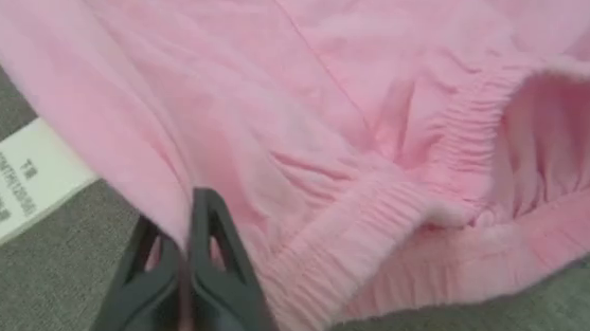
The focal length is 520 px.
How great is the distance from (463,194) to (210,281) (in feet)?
0.40

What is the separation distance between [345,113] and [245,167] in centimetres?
5.9

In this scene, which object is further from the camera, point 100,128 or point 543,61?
point 543,61

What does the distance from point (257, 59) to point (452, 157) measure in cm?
8.0

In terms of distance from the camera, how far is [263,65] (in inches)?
8.20

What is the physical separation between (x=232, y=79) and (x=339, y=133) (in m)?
0.04

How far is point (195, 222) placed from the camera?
89mm

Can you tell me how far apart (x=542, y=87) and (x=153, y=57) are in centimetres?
13.3

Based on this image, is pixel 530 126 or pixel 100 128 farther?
pixel 530 126

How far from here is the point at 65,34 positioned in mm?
121

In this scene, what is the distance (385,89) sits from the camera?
0.20 metres

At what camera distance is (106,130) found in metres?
0.10

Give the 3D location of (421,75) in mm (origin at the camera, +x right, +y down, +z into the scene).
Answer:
(45, -33, 203)

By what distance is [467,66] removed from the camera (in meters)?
0.20

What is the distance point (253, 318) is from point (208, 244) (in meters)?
0.02

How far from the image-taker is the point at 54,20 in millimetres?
125

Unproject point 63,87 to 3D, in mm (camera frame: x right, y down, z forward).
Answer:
(-52, -18, 111)

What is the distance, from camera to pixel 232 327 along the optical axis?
0.07 metres

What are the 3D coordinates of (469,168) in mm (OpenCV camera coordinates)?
(55, 1, 182)

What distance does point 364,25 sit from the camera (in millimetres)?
220
